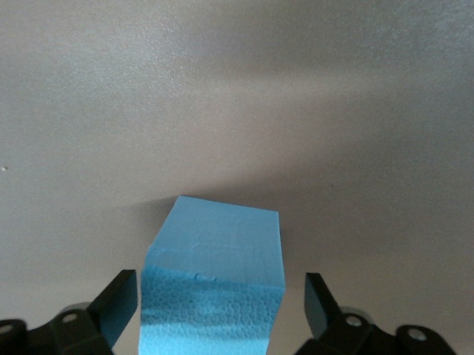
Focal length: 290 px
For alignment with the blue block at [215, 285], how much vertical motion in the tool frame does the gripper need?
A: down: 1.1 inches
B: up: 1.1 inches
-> B: up: 1.1 inches
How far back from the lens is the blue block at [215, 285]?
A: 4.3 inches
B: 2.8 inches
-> A: 4.3 inches
